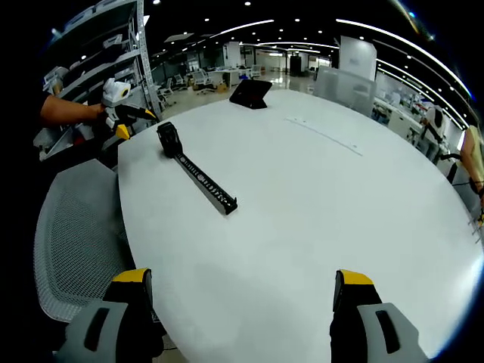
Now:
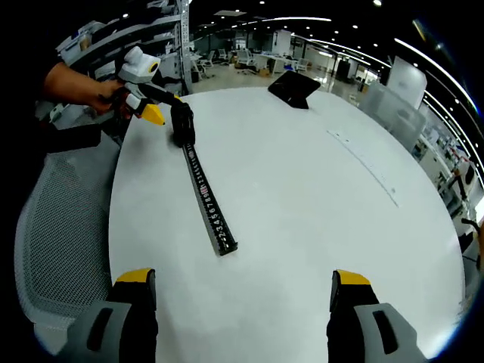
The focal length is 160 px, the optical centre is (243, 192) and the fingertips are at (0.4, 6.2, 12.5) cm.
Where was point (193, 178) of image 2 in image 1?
[192, 175]
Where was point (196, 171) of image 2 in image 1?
[192, 170]
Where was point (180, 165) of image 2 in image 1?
[175, 171]
